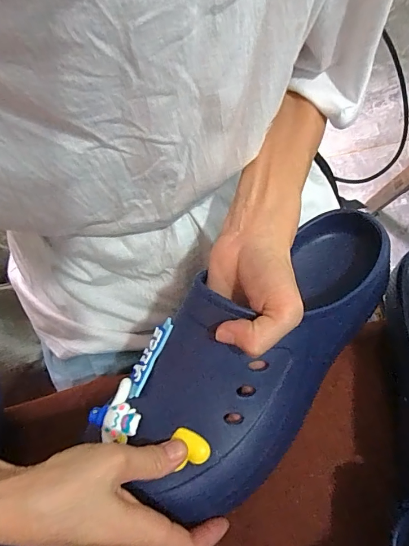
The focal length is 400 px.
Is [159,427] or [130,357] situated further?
[130,357]

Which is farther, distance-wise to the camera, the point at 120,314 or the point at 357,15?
the point at 120,314

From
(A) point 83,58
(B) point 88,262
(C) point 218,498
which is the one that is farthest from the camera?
(B) point 88,262

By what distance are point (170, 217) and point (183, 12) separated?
16.8 centimetres

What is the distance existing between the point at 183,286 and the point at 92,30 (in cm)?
25.2

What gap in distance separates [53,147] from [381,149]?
1170 mm

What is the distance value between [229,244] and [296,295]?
0.209 ft

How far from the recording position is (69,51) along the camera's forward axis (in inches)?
8.08

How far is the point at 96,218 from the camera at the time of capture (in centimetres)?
34.9

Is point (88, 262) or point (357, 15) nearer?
point (357, 15)

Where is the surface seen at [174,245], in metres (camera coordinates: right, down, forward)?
(-0.028, -0.024, 0.393)

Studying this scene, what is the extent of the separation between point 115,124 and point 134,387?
17.9cm

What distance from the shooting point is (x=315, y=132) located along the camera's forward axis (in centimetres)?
32.3

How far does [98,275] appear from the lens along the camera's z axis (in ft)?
1.389

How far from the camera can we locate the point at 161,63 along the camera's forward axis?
23.0 cm

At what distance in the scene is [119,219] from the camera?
35.9cm

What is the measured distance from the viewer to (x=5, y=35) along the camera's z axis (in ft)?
0.634

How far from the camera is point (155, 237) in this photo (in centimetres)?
39.3

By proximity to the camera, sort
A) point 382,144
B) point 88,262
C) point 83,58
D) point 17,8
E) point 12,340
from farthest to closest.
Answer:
1. point 382,144
2. point 12,340
3. point 88,262
4. point 83,58
5. point 17,8

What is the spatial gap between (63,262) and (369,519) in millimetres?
368

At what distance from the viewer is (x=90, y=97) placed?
0.773ft

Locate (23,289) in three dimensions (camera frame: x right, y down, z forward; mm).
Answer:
(-217, 23, 503)

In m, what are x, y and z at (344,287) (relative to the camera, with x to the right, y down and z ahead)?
(0.130, 0.014, 0.361)
